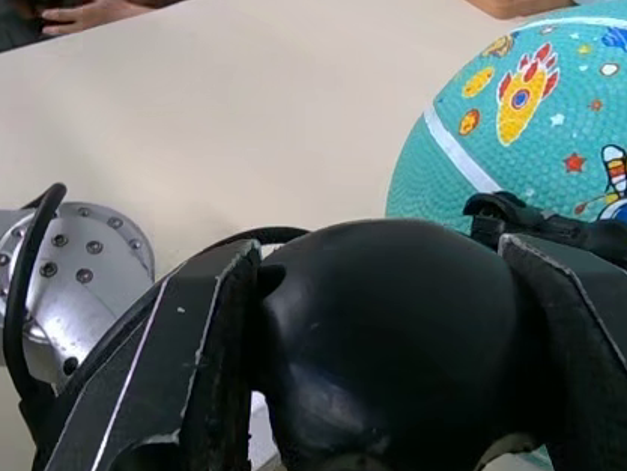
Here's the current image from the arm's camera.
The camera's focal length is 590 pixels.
Q1. Estimate the camera's range to the ball at (623, 119). I need it in m. Tell me briefly.
A1. The scene depth at the ball at (623, 119) is 0.165 m.

Q2. Could you estimate how far the black handle at (385, 346) is from the camera in m? Answer in a sentence.
A2. The distance between the lens and the black handle at (385, 346) is 0.073 m.

Q3. Is it more than 0.1 m from the camera to the surface at (591, 274)? Write 1 for yes and 0 for no.
A3. 0

Q4. What distance separates the surface at (385, 398) from the camera in m? Answer in a sentence.
A4. Measured from the camera, the surface at (385, 398) is 0.070 m away.

Q5. How far away from the viewer does the surface at (313, 407) sit in m? Answer in a sentence.
A5. The camera is separated from the surface at (313, 407) by 0.072 m.

Q6. Estimate how far from the lens the surface at (545, 214) is. I need it in m. Answer in a sentence.
A6. The estimated depth of the surface at (545, 214) from the camera is 0.164 m.

Q7. Distance of the surface at (263, 208) from camera < 0.61 m? Write 1 for yes and 0 for no.
A7. 1

